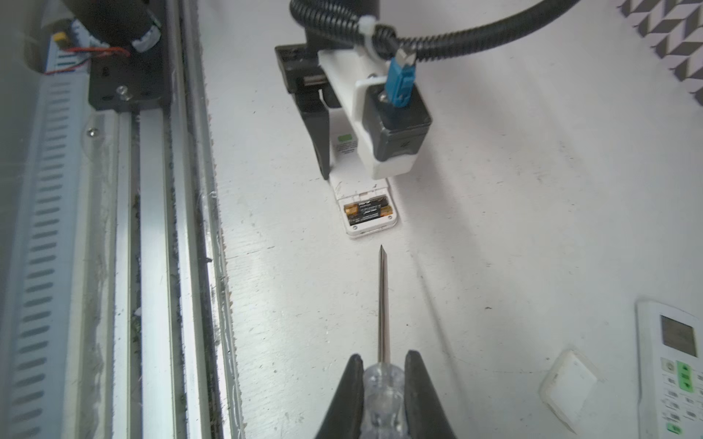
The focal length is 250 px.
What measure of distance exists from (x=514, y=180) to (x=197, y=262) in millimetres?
352

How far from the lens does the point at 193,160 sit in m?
0.261

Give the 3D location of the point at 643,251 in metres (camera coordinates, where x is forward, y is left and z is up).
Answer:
(0.282, -0.311, -0.024)

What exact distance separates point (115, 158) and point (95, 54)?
13.1 cm

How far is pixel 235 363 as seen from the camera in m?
0.200

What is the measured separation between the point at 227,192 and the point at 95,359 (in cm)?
15.7

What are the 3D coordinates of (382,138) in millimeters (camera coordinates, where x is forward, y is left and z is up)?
(134, -5, 46)

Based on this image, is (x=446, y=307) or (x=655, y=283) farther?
(x=655, y=283)

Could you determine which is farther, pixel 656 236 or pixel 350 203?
pixel 656 236

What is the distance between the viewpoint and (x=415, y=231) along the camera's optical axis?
258 mm

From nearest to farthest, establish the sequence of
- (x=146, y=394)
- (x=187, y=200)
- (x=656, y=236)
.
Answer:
(x=146, y=394)
(x=187, y=200)
(x=656, y=236)

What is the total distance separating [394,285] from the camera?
0.773ft

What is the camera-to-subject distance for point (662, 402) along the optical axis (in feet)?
0.674

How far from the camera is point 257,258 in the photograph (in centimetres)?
23.1

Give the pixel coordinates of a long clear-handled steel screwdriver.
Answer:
(383,300)

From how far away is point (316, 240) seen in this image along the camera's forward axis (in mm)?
243

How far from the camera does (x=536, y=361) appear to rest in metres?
0.224

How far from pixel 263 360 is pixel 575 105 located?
19.81 inches
